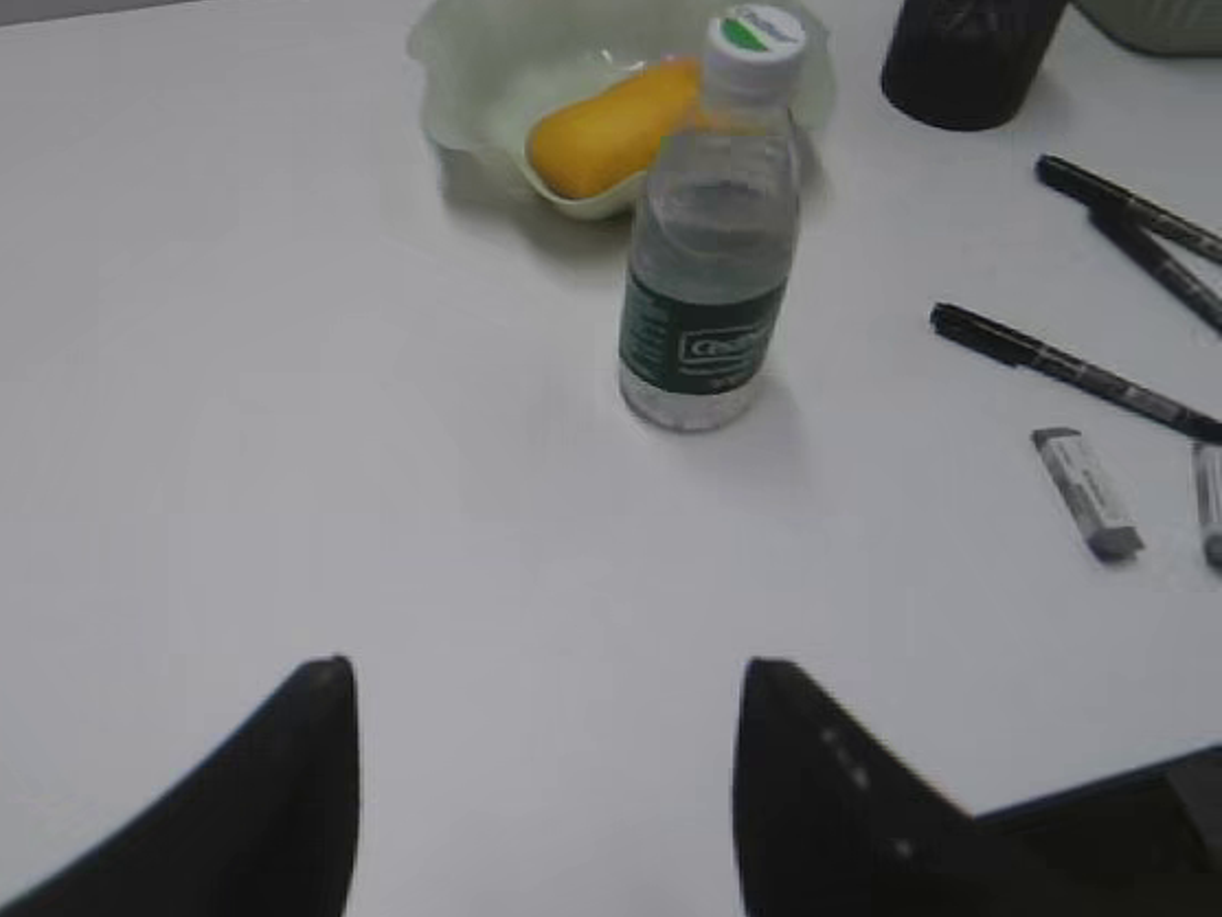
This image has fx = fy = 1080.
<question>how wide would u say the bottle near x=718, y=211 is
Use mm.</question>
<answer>56 mm</answer>
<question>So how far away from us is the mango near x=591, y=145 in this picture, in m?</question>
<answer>0.503 m</answer>
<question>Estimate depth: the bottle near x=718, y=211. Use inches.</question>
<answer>14.5 in</answer>
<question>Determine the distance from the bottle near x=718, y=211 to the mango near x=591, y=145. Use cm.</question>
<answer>15.2 cm</answer>
